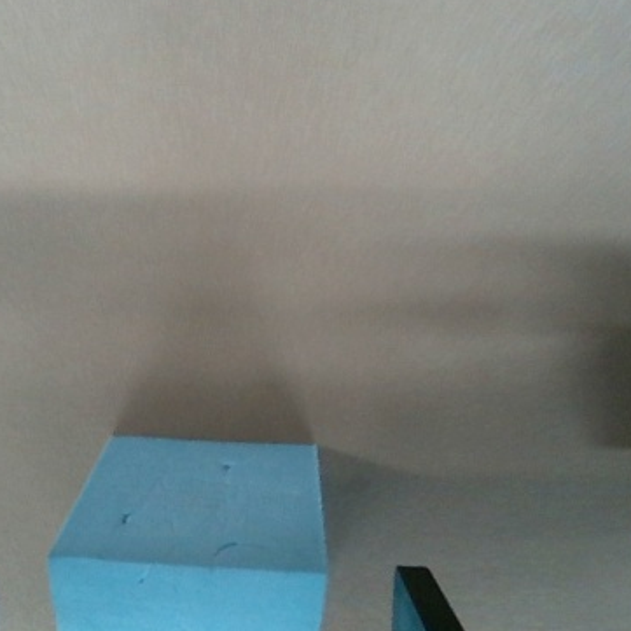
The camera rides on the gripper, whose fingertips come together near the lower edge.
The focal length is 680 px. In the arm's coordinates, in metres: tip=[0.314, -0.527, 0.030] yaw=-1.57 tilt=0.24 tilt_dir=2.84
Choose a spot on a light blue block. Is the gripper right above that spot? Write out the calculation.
Light blue block: at (189, 610)
Spot straight below the gripper: (193, 604)
Gap right in the picture: about 0.001 m
Gap up in the picture: about 0.012 m
Picture right, in the arm's axes = (cos(yaw), sin(yaw)) = (cos(-1.57), sin(-1.57)) = (0.001, -1.000)
Picture up, in the arm's axes = (-sin(yaw), cos(yaw)) = (1.000, 0.001)
Move = gap right * picture right + gap up * picture up = 0.001 * (0.001, -1.000) + 0.012 * (1.000, 0.001) = (0.012, -0.001) m
Target = tip + move = (0.314, -0.527) + (0.012, -0.001) = (0.326, -0.528) m
Distance to move = sqrt(0.012^2 + (-0.001)^2) = 0.012 m
Lined up (within 0.02 m)? 0.012 < 0.02, so yes
